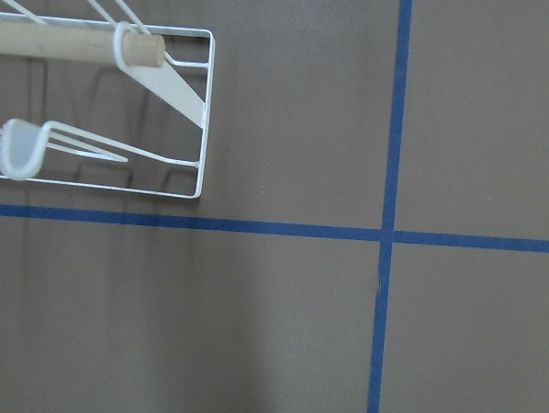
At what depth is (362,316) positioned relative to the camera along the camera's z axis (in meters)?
0.35

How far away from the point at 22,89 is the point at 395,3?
1.015 feet

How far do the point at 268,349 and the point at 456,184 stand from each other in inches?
8.02

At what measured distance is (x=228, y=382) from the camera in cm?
35.3

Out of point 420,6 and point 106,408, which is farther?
point 106,408

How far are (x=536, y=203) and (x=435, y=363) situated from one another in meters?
0.15

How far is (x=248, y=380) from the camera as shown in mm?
353

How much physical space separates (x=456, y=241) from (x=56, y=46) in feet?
1.00

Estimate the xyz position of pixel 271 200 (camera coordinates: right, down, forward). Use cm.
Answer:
(-0.3, -0.5, 34.6)

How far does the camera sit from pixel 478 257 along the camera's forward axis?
34.3cm

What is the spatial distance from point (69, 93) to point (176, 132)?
0.308ft

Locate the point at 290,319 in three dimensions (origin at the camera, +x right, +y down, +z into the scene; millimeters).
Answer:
(13, 93, 350)

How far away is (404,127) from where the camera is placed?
34.0 centimetres

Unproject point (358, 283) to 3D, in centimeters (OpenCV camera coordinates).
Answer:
(6.9, 6.3, 34.7)

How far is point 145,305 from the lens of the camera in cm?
35.3

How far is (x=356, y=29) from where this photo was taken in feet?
1.11

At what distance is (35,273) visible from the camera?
354 mm

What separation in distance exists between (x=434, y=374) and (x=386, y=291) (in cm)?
7.9

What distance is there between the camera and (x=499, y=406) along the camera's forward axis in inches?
13.67
